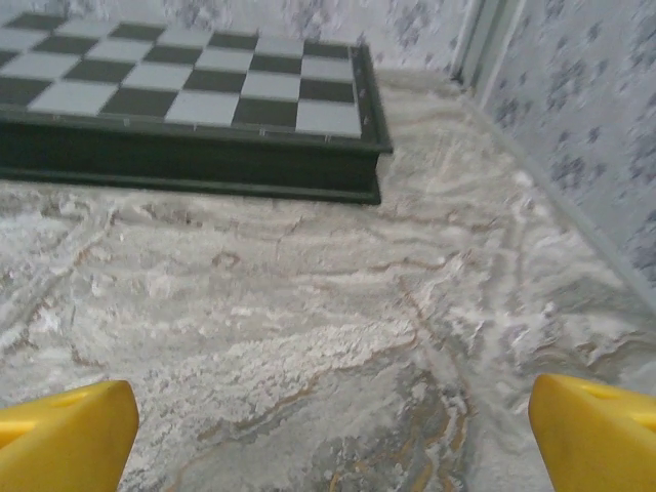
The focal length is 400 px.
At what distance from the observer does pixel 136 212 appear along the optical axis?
0.784ft

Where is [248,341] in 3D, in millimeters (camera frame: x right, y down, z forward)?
(-38, 45, 187)

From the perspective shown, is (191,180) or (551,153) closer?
(191,180)

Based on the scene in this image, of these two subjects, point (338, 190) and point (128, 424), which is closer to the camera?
point (128, 424)

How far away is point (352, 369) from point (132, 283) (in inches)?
4.66

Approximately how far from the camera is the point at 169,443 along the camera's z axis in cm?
15.3

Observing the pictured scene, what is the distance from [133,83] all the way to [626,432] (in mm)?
307

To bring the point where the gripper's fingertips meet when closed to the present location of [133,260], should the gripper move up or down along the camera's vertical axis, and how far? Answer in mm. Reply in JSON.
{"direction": "up", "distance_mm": 28}

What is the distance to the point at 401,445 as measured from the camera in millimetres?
161

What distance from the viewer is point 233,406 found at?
0.165 meters

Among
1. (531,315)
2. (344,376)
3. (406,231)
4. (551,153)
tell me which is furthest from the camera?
(551,153)

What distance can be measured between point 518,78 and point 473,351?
0.364m

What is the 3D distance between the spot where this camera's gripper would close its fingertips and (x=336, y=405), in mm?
83

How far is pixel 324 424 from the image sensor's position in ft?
0.538

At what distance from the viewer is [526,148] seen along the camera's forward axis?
16.99 inches

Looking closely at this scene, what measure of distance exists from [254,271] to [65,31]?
0.275m

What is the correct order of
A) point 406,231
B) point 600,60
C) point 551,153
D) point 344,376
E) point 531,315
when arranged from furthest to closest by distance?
point 551,153
point 600,60
point 406,231
point 531,315
point 344,376

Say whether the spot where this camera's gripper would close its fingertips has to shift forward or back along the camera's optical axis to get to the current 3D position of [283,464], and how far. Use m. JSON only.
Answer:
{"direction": "forward", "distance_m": 0.058}

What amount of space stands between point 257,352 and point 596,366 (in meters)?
0.166

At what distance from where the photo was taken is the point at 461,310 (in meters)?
0.213

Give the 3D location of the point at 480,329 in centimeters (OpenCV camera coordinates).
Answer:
(7.7, 4.3, 20.5)

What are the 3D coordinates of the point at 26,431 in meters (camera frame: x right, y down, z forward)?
(-0.054, 0.033, 0.071)

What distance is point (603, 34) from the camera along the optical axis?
0.336 m

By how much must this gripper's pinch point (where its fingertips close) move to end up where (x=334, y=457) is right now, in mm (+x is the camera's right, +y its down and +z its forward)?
(1, 47, 62)

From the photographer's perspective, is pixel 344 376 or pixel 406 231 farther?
pixel 406 231

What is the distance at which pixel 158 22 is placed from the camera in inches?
15.66

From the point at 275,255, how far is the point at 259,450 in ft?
0.339
